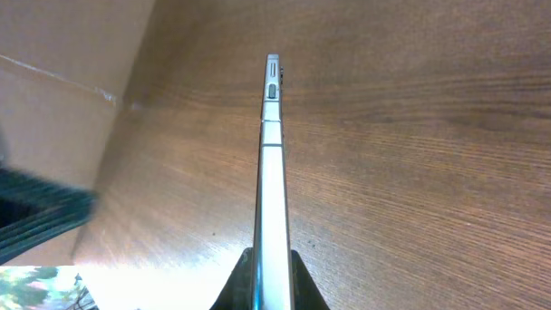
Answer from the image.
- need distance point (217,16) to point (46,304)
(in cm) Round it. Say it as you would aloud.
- Two hundred sixty-six centimetres.
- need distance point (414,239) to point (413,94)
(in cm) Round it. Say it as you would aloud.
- Eleven centimetres.
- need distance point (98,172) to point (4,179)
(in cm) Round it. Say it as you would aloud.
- Sixty-two centimetres.
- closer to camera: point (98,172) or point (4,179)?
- Point (4,179).
